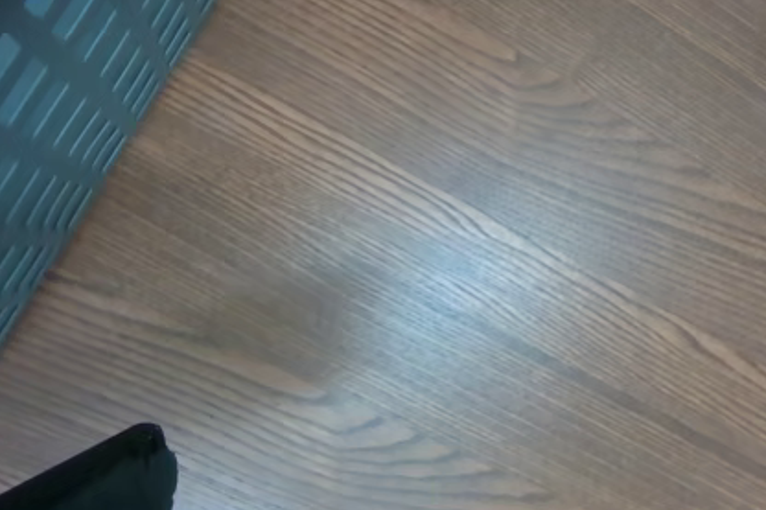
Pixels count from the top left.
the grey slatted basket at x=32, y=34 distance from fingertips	20cm.
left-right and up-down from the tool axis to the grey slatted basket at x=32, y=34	Left: 14cm; up: 5cm.
